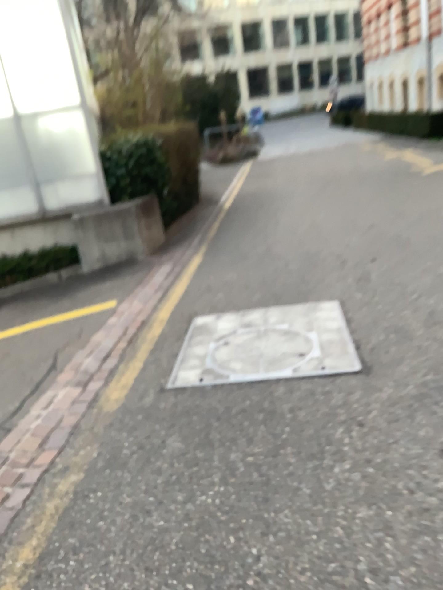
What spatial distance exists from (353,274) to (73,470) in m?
2.79

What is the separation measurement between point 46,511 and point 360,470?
1275 millimetres

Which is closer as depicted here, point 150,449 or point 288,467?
point 288,467

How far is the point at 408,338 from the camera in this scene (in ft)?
9.55

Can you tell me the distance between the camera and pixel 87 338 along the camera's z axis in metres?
3.66

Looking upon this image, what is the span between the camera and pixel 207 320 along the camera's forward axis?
3.67 metres

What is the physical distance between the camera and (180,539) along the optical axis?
178cm

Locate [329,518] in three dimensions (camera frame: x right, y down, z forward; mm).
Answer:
(384, 808, 1749)

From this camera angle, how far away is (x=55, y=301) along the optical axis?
4863 mm

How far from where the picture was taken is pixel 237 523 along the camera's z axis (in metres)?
1.80

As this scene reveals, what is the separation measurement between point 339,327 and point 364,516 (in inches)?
62.6

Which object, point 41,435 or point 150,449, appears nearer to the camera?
point 150,449

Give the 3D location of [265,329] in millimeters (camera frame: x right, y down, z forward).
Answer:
(302, 276, 3348)

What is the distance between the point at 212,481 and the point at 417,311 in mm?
1913

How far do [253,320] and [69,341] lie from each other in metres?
1.38

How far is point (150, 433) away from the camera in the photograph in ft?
7.95

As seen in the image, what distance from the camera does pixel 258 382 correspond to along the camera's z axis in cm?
272

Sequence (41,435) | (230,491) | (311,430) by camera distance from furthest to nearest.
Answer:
(41,435)
(311,430)
(230,491)

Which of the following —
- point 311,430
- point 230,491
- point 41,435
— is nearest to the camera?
point 230,491

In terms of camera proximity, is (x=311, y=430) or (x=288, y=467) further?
(x=311, y=430)

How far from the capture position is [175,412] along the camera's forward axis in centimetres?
257

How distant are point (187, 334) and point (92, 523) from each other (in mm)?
1692

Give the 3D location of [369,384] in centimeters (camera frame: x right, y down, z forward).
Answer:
(75, 49, 252)
